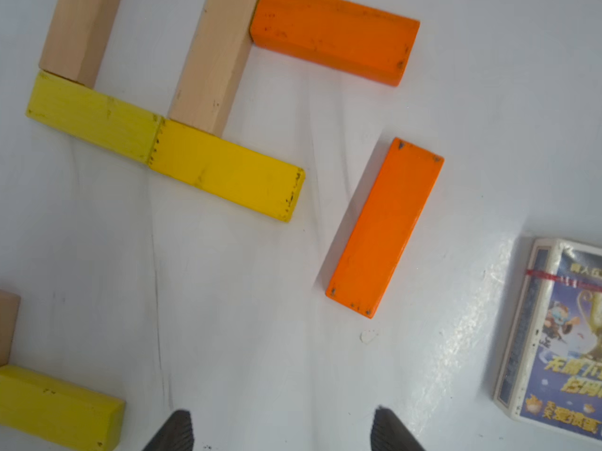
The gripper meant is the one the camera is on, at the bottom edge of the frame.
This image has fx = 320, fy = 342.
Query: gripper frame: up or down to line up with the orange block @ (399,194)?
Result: up
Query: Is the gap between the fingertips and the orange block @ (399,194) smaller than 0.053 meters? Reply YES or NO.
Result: NO
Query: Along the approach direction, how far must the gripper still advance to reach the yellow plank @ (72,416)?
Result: 69 millimeters
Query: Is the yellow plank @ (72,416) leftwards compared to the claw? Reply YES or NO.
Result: YES
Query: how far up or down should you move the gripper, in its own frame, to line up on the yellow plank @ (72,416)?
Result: down: 87 millimeters
